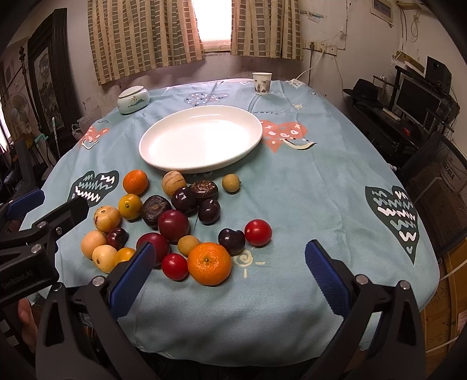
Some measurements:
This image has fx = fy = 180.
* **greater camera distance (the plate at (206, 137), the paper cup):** The paper cup.
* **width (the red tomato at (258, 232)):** 3.0 centimeters.
